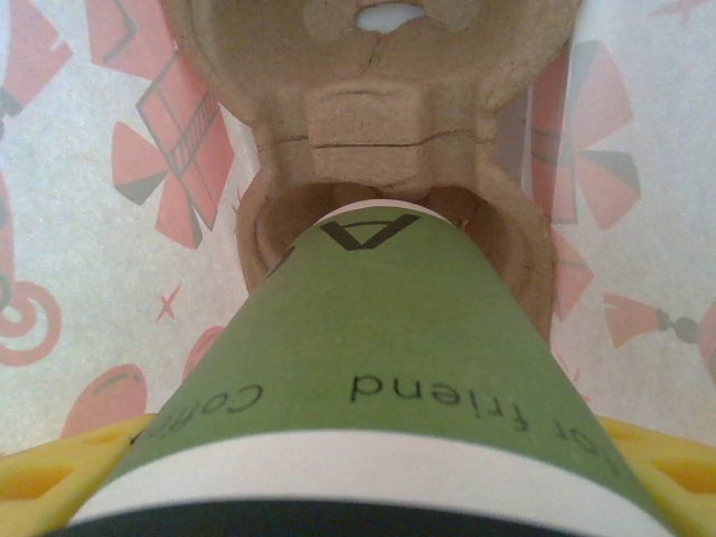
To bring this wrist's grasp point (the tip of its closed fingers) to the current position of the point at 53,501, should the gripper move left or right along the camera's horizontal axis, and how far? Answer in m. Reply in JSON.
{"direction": "left", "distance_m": 0.042}

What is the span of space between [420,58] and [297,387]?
12.4 cm

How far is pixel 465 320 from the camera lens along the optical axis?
0.251ft

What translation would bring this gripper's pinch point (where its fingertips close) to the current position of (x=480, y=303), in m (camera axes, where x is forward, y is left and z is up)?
(-0.009, -0.023, 0.029)

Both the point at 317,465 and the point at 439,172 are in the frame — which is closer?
the point at 317,465

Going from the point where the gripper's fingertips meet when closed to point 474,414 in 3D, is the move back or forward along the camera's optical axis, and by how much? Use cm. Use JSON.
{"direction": "back", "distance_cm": 3.6}

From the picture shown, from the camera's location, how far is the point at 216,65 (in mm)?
144

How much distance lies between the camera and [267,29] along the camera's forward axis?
14.8 centimetres

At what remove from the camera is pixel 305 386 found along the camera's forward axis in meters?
0.061

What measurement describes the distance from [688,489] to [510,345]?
0.031m

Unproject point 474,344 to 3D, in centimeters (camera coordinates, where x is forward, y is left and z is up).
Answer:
(7.1, -2.0, -1.2)

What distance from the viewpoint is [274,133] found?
0.149 metres

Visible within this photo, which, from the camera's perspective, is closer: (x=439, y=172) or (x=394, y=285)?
(x=394, y=285)

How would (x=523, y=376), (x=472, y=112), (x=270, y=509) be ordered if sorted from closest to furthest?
(x=270, y=509)
(x=523, y=376)
(x=472, y=112)

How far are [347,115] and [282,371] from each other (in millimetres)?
97

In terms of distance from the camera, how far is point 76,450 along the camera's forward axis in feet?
0.239

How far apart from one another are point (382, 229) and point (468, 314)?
0.121ft

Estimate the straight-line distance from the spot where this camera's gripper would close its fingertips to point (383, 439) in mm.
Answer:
43

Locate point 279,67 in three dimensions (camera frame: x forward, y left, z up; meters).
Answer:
(0.150, 0.025, 0.069)

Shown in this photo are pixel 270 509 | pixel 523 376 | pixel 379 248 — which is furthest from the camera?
pixel 379 248

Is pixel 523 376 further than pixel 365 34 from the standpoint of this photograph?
No

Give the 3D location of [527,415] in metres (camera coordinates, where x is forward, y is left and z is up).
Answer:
(0.059, -0.023, -0.020)

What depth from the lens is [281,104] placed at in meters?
0.148

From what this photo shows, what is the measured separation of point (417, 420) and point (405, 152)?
99mm

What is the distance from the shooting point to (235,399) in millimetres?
61

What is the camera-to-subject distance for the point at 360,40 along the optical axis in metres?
0.155
